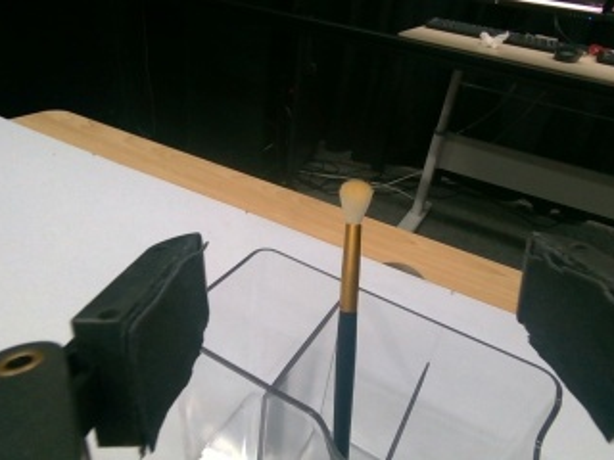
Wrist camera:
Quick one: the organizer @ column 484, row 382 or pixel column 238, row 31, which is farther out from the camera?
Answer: pixel column 238, row 31
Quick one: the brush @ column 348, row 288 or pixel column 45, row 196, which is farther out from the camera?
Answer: pixel column 45, row 196
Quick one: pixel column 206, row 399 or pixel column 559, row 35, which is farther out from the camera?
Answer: pixel column 559, row 35
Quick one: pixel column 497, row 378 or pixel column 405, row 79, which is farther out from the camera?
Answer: pixel column 405, row 79
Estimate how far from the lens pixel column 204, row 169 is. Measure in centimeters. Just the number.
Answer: 51.1
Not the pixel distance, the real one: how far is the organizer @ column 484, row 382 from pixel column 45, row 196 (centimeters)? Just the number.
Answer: 38.9
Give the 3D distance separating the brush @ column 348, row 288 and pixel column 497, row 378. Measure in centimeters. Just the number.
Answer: 6.7
